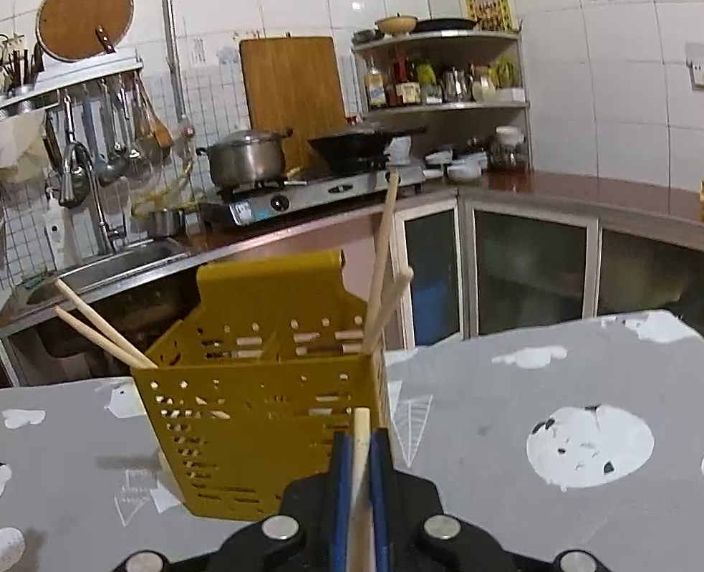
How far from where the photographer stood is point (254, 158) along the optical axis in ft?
4.236

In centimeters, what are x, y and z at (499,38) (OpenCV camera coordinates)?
(63.9, -110.9, 165.7)

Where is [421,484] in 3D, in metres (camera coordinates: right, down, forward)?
(0.016, 0.045, 0.093)

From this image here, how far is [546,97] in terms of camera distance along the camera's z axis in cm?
167.0

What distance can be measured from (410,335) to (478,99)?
1.049 meters

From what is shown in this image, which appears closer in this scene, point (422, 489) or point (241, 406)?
point (422, 489)

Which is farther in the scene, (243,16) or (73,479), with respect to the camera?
(243,16)

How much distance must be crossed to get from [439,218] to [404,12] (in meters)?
1.227

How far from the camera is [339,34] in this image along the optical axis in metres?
1.767

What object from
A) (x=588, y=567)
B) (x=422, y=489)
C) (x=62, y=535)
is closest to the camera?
(x=588, y=567)

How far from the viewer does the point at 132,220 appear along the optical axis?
4.636ft

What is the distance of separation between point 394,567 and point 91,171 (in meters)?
1.502

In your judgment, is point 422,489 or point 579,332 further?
point 579,332

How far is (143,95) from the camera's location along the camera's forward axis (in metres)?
1.343

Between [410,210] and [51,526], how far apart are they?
4.382 feet

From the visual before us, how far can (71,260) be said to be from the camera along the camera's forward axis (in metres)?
1.313

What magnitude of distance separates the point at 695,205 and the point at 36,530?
1.604 m

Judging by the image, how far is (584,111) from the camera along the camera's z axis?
1542 mm

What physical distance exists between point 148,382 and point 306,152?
1633 mm

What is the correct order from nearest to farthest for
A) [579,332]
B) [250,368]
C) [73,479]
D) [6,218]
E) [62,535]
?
[250,368]
[62,535]
[73,479]
[579,332]
[6,218]

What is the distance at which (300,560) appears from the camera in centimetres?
7.0

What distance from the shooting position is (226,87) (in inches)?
61.22

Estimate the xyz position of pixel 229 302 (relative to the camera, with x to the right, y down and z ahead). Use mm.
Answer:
(-87, 11, 306)
